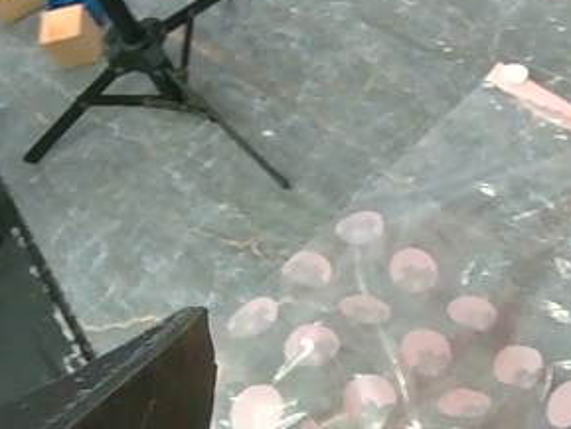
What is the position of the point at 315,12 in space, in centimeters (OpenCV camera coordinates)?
(2.3, -14.3, 61.7)

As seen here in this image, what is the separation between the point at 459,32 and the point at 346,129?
10.5 centimetres

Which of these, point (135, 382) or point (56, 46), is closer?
point (135, 382)

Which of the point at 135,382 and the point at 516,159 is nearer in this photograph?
the point at 135,382

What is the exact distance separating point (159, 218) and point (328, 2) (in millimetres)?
195

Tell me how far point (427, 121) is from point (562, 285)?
0.144m

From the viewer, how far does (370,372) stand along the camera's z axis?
427 millimetres

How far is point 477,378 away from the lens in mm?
429

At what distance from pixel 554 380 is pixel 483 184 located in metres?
0.130

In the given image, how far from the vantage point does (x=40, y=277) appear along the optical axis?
0.568m

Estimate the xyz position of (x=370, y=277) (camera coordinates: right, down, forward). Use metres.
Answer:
(0.046, 0.034, 0.455)

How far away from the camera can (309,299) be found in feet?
1.465

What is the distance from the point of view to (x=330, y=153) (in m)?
0.554

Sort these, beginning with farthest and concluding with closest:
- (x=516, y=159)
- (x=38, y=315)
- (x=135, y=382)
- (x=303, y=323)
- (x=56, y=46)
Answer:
(x=56, y=46)
(x=38, y=315)
(x=516, y=159)
(x=303, y=323)
(x=135, y=382)

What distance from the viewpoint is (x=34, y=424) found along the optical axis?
0.099 meters

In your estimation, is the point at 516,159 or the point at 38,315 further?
the point at 38,315

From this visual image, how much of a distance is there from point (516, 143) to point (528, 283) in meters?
0.092

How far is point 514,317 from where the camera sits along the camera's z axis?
0.462 m

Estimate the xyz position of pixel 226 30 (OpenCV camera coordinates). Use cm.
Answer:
(-3.9, -13.1, 63.1)

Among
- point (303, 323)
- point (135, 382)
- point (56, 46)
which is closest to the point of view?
point (135, 382)

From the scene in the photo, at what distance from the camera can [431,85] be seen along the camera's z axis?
1.824 feet

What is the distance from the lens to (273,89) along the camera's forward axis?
0.593m

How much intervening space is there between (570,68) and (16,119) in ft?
1.263
